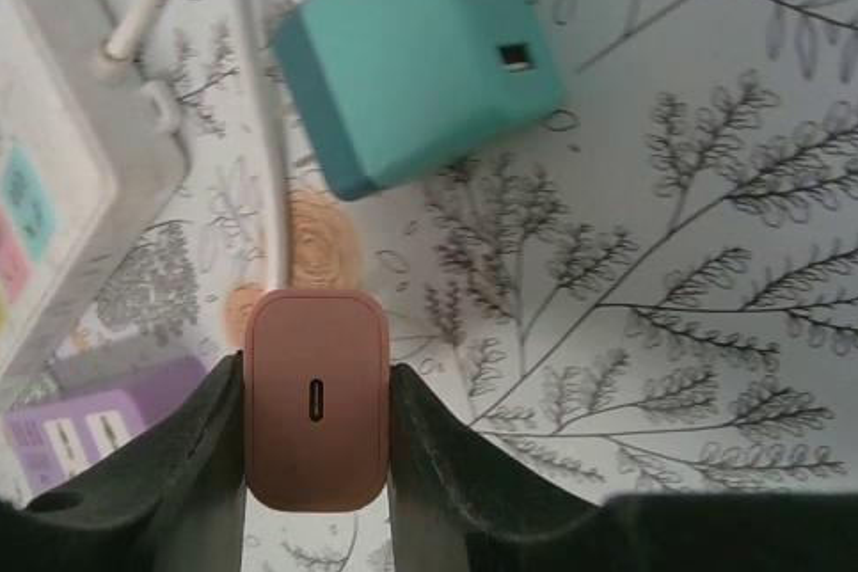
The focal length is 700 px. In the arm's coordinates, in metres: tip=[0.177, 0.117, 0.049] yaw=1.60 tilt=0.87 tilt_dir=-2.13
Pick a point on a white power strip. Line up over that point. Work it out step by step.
White power strip: at (66, 166)
Spot straight below the gripper: (432, 318)
Error right in the image ≈ -0.118 m
Error up in the image ≈ 0.023 m
Image right, in the arm's axes = (cos(yaw), sin(yaw)) = (cos(1.60), sin(1.60)) = (-0.029, 1.000)
Image up, in the arm's axes = (-sin(yaw), cos(yaw)) = (-1.000, -0.029)
Move = error right × image right + error up × image up = -0.118 × (-0.029, 1.000) + 0.023 × (-1.000, -0.029) = (-0.020, -0.119) m
Target = tip + move = (0.177, 0.117) + (-0.020, -0.119) = (0.157, -0.002) m
Distance to move = √((-0.020)² + (-0.119)²) = 0.121 m
Already lined up (within 0.02 m)? 0.121 ≥ 0.02, so no
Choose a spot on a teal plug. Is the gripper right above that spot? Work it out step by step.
Teal plug: at (418, 59)
Spot straight below the gripper: (432, 318)
Error right in the image ≈ 0.013 m
Error up in the image ≈ 0.066 m
Image right, in the arm's axes = (cos(yaw), sin(yaw)) = (cos(1.60), sin(1.60)) = (-0.029, 1.000)
Image up, in the arm's axes = (-sin(yaw), cos(yaw)) = (-1.000, -0.029)
Move = error right × image right + error up × image up = 0.013 × (-0.029, 1.000) + 0.066 × (-1.000, -0.029) = (-0.066, 0.011) m
Target = tip + move = (0.177, 0.117) + (-0.066, 0.011) = (0.111, 0.128) m
Distance to move = √((-0.066)² + 0.011²) = 0.067 m
Lined up (within 0.02 m)? 0.067 ≥ 0.02, so no
